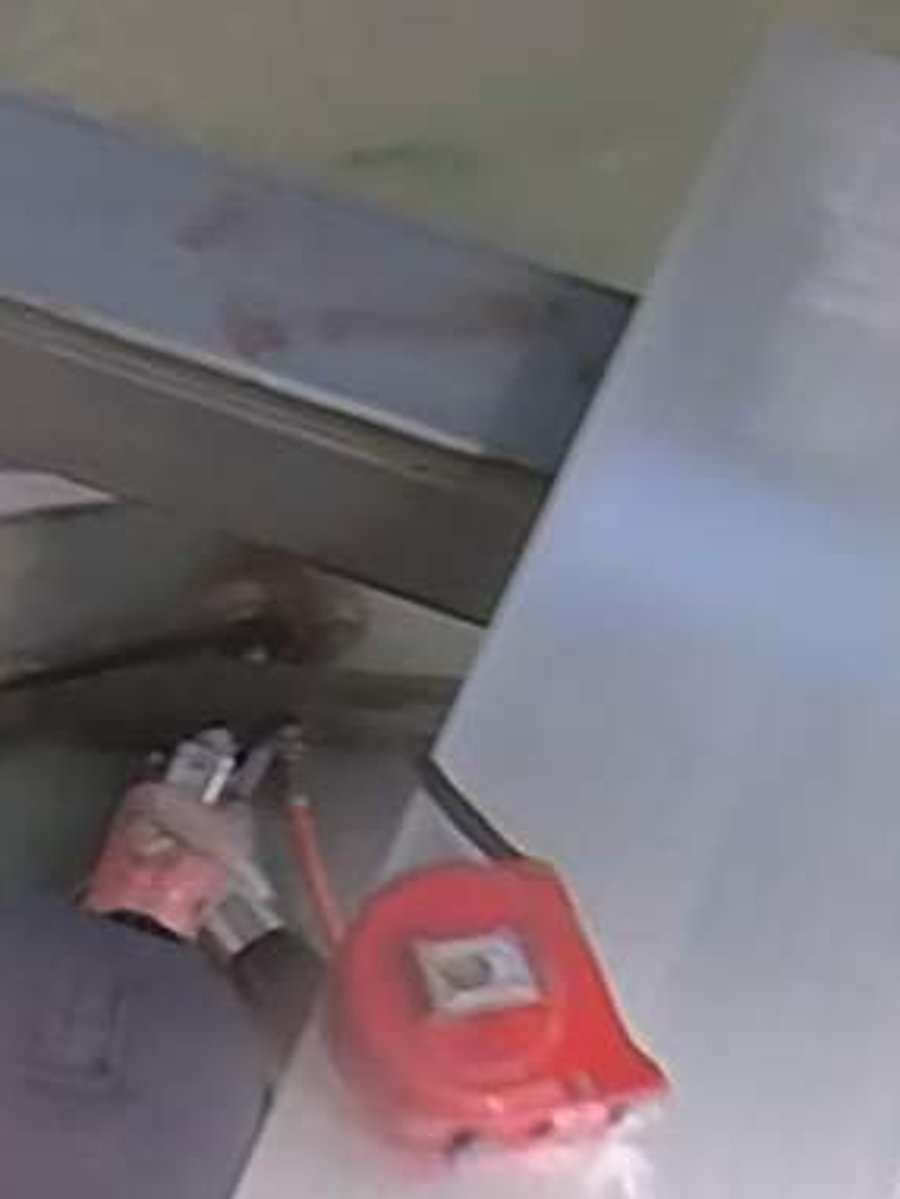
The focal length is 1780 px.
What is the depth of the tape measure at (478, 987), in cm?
43.7
